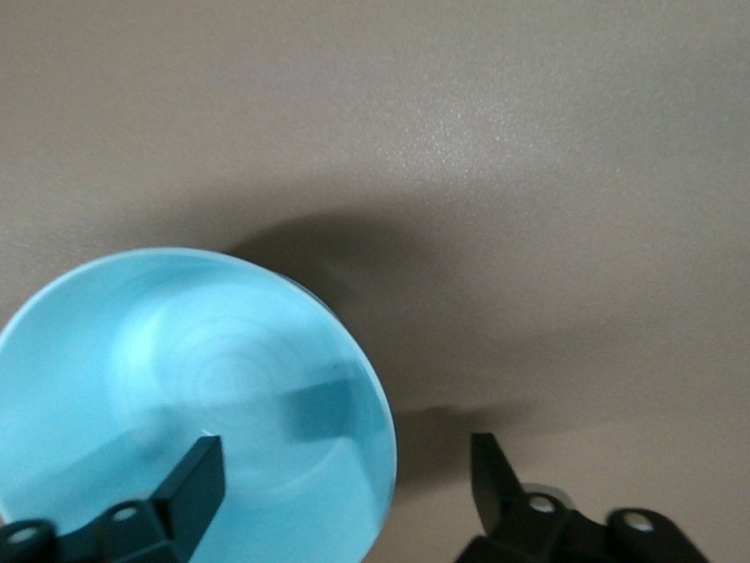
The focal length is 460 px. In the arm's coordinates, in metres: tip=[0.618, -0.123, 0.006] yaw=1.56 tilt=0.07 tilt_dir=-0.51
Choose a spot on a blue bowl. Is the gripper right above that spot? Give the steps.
Blue bowl: at (192, 405)
Where the gripper would land: (348, 444)
Offset right in the image ~ -0.060 m
Offset up in the image ~ 0.011 m
Image right, in the arm's axes = (cos(yaw), sin(yaw)) = (cos(1.56), sin(1.56)) = (0.011, 1.000)
Image up, in the arm's axes = (-sin(yaw), cos(yaw)) = (-1.000, 0.011)
Move = offset right * image right + offset up * image up = -0.060 * (0.011, 1.000) + 0.011 * (-1.000, 0.011) = (-0.012, -0.060) m
New position = tip + move = (0.618, -0.123) + (-0.012, -0.060) = (0.606, -0.183) m
Distance to move = sqrt((-0.012)**2 + (-0.060)**2) = 0.061 m
Lined up (within 0.02 m)? 0.061 >= 0.02, so no
